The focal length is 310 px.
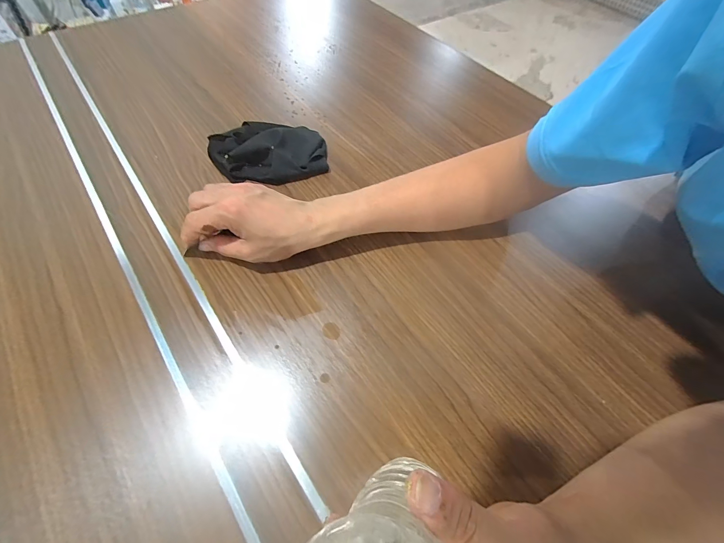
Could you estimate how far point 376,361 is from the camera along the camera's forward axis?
12.04 inches

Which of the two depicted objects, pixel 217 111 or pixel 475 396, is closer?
pixel 475 396

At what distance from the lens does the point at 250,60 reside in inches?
23.18

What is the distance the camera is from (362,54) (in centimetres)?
61.1

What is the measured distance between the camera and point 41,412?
26.5 cm

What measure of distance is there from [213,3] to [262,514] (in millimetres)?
950

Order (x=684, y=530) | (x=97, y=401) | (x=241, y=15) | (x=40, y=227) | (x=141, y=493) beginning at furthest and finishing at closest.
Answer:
(x=241, y=15), (x=40, y=227), (x=97, y=401), (x=141, y=493), (x=684, y=530)

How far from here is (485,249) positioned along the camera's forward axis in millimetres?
381

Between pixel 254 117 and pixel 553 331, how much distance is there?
514 millimetres

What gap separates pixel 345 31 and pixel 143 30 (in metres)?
0.41

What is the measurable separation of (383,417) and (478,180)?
257 millimetres

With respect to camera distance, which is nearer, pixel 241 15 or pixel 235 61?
pixel 235 61

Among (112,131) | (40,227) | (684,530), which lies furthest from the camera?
(112,131)

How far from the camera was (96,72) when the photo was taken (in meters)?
0.54

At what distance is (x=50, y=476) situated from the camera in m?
0.24

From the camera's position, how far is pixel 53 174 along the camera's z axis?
0.41 metres

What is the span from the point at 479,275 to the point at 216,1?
0.84m

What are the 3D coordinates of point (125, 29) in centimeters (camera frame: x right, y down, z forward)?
(-48.0, -49.3, 63.4)

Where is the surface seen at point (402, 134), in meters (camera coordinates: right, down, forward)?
(0.064, -0.215, 0.490)

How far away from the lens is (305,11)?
0.70m

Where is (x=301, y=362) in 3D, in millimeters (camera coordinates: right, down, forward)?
(-59, 87, 300)

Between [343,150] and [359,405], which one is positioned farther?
[343,150]

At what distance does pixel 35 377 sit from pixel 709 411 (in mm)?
571
